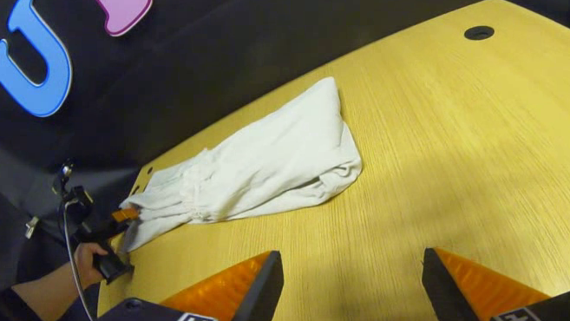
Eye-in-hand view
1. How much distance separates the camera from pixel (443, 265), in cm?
around 11.0 cm
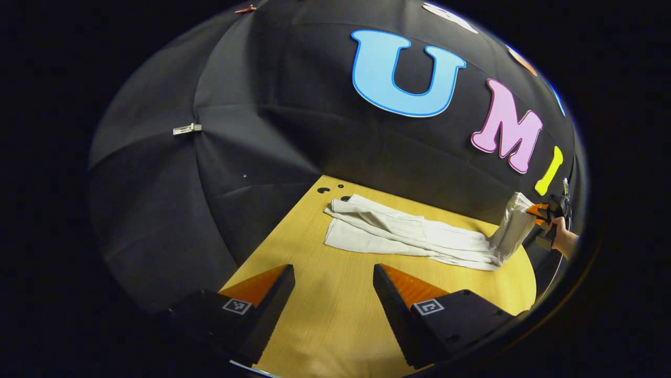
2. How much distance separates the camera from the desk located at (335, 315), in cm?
around 21.8 cm
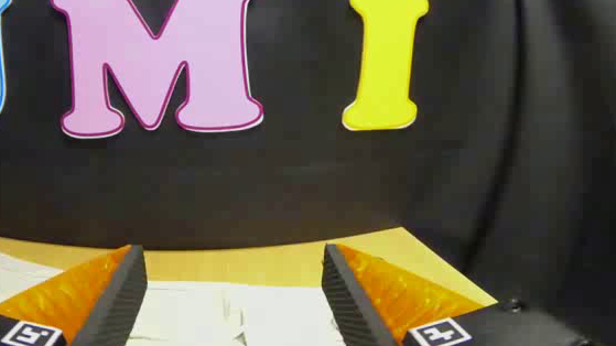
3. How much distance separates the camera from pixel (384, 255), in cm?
around 69.4 cm
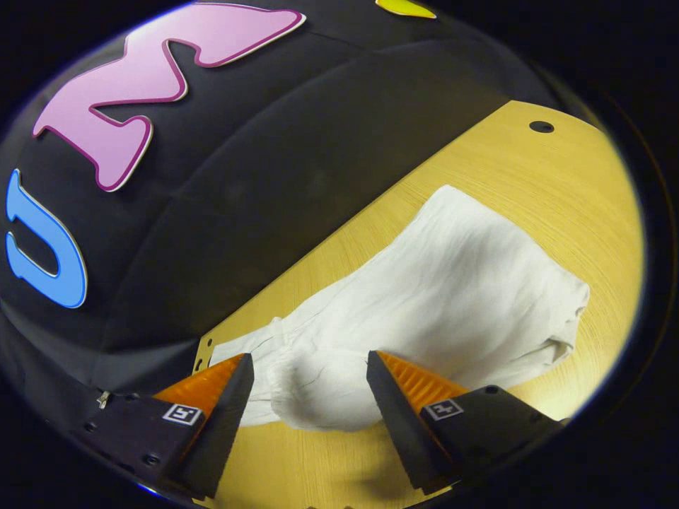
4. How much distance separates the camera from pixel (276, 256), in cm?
around 37.8 cm
